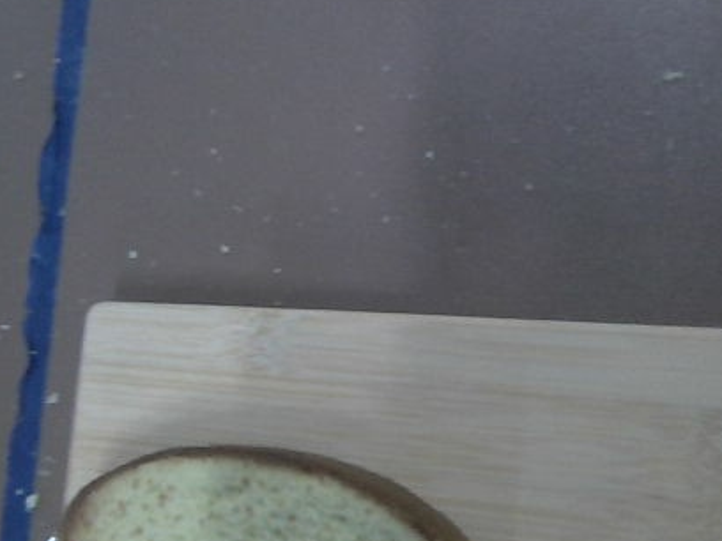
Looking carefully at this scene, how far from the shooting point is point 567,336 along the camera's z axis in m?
0.180

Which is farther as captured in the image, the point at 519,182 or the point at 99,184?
the point at 99,184

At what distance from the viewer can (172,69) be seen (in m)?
0.243

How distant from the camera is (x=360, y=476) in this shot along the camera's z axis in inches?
6.48

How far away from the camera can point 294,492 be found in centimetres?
16.4

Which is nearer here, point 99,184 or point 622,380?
point 622,380

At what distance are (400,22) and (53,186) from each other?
11.3 cm

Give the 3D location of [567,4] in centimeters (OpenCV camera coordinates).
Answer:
(5.2, -6.8, 21.0)

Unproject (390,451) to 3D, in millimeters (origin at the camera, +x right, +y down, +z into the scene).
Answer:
(7, 42, 187)

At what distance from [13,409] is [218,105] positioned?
106mm

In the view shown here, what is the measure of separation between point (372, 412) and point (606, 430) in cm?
5.3

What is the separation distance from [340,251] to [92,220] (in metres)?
0.077

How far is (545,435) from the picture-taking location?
0.177m

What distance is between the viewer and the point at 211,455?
0.172m

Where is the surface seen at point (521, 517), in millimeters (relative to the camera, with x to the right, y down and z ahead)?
(35, 54, 175)

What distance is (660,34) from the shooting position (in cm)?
20.2

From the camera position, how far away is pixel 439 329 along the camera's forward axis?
0.619 ft

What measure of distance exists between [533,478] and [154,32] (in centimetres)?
16.7

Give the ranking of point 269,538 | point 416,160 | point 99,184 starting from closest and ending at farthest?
point 269,538, point 416,160, point 99,184

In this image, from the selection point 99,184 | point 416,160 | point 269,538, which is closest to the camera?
point 269,538

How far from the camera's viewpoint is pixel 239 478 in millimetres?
168

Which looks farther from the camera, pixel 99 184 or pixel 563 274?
pixel 99 184

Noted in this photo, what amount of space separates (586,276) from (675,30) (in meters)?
0.064
